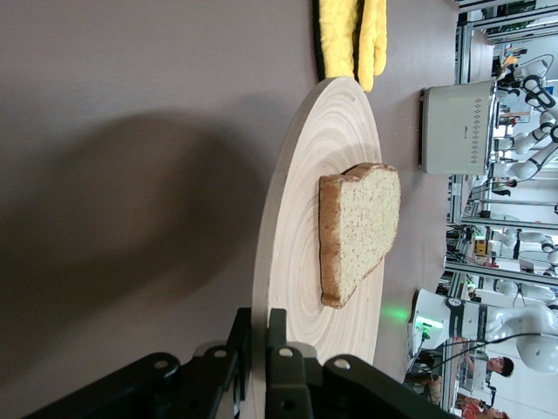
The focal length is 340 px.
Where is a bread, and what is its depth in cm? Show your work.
Location: (361, 198)
Endpoints: (359, 164), (359, 282)
Apparent size = 282 - 164 = 118 px
Actual size ≈ 9.1 cm
Distance from the camera = focal length × actual size / apparent size = 340 × 9.1 / 118 = 26.2 cm
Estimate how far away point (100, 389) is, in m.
0.097
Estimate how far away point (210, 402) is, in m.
0.086
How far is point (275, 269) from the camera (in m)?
0.151
